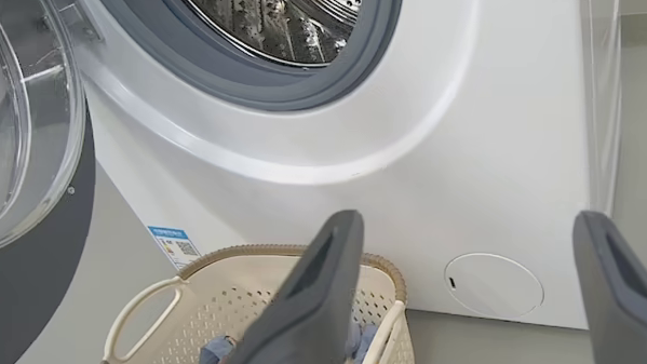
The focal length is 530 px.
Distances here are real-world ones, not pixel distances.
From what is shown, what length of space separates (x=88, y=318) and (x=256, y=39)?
0.521 m

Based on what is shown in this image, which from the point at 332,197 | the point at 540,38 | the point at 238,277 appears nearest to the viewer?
the point at 540,38

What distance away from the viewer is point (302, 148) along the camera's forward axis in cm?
55.6

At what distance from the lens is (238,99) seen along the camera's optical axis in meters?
0.555

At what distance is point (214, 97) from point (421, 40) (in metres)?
0.244

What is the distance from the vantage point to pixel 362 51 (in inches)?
17.38

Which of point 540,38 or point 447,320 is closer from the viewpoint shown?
point 540,38

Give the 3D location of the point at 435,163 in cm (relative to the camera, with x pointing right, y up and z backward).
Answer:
(9.5, 1.5, -46.4)

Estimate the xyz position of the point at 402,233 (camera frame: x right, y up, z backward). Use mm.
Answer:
(77, -52, -545)

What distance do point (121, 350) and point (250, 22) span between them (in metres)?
0.357

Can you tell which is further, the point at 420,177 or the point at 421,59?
the point at 420,177

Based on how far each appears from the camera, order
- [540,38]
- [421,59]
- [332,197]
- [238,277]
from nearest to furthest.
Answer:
[540,38] → [421,59] → [332,197] → [238,277]

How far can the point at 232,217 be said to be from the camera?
2.175ft

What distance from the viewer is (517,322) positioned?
0.582m

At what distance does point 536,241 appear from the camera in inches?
18.34

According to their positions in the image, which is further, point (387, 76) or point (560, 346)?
point (560, 346)

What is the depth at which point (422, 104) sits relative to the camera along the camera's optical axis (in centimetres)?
44.6

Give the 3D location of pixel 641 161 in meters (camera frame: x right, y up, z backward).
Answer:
(0.456, 0.026, -0.713)

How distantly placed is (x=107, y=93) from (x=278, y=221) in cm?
22.1

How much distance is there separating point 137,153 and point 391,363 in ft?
1.231

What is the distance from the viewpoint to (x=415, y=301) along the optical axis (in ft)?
2.009

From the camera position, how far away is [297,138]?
0.552 m

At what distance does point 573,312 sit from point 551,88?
0.847 ft
